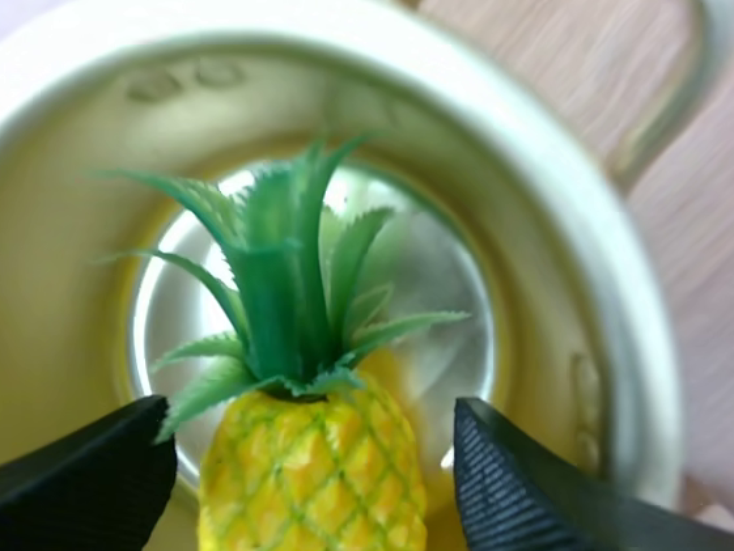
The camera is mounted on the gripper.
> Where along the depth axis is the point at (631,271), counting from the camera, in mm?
82
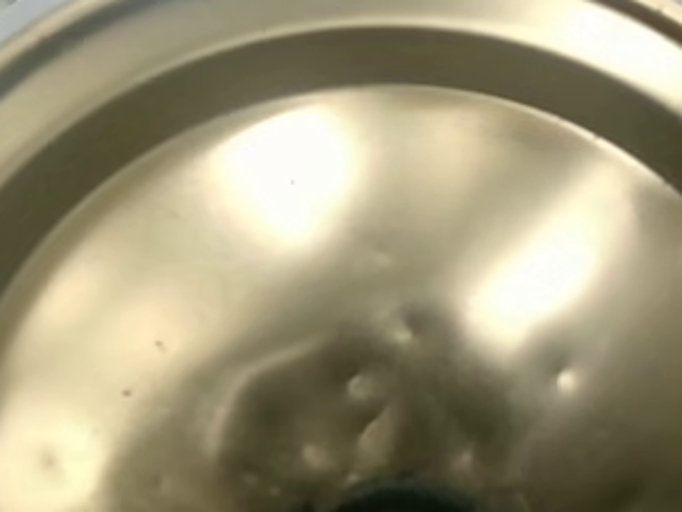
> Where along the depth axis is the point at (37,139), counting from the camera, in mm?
166
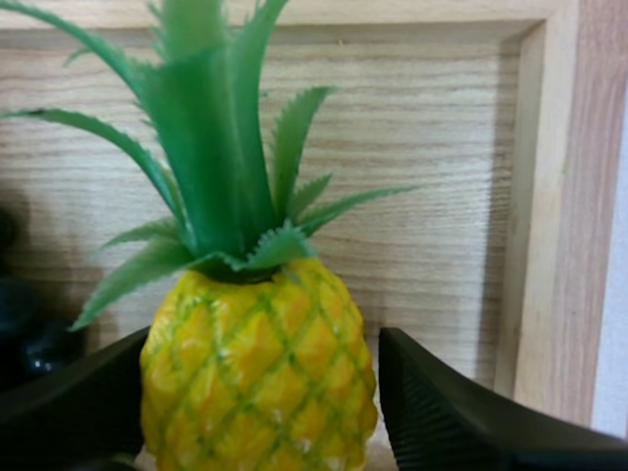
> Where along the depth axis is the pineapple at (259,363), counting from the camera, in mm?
75
